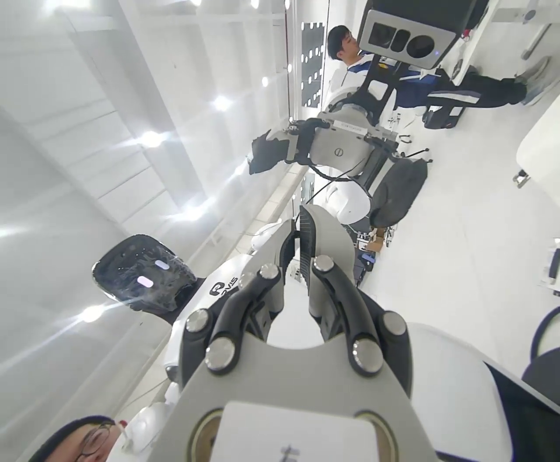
Question: Distance from camera: which is greater, point (486, 362) or point (425, 213)? Use a full sentence.
Answer: Looking at point (486, 362) and point (425, 213), the one further back is point (425, 213).

Question: Find the distance between point (482, 148) and the camera. Use a full sentence.
Answer: The depth at point (482, 148) is 1.80 m.

Question: Camera distance of point (522, 253)? Use a full sentence.
Answer: From the viewpoint of this photo, point (522, 253) is 1.18 m away.

